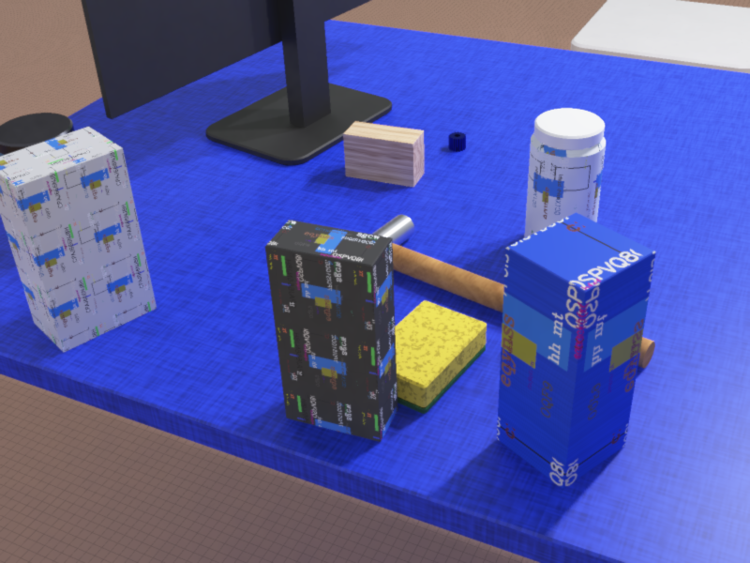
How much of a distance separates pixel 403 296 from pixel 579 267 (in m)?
0.314

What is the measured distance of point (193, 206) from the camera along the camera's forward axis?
1069mm

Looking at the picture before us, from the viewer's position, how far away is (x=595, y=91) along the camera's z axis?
4.249ft

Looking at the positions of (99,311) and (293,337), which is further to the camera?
(99,311)

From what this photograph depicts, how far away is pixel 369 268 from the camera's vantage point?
2.122 ft

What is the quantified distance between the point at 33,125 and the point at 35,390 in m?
1.149

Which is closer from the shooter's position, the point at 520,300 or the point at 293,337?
the point at 520,300

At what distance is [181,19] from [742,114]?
28.65 inches

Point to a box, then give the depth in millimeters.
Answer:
[75, 235], 810 millimeters

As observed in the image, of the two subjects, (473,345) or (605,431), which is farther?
(473,345)

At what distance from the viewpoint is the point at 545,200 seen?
91.3 cm

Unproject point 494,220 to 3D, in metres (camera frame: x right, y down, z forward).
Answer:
(0.132, -0.067, 1.017)

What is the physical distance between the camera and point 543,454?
2.280 ft

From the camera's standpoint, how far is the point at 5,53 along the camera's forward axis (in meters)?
3.663

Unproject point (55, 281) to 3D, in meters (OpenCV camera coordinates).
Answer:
(-0.282, 0.000, 0.816)

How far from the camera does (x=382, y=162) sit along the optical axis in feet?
3.559

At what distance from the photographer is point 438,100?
1289 millimetres

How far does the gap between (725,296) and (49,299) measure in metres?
0.628
